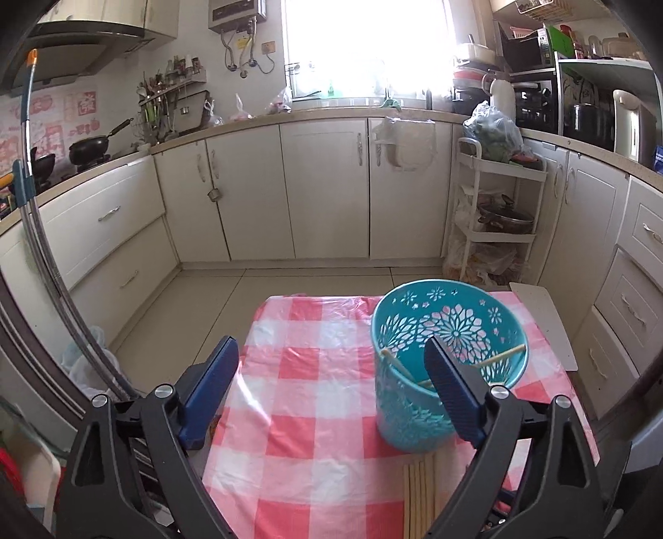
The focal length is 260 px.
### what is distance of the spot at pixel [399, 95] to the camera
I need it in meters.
It's about 1.268 meters away.

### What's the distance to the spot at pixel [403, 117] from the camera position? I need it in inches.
The depth is 34.2 inches.

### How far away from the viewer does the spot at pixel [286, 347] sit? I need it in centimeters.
The camera is 36.5 centimeters from the spot at pixel [286, 347].

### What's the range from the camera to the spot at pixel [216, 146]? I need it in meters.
Estimated at 0.988 meters.

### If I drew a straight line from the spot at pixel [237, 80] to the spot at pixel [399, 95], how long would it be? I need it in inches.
Just about 40.4 inches.

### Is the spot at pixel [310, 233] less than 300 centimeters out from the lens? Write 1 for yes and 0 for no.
1

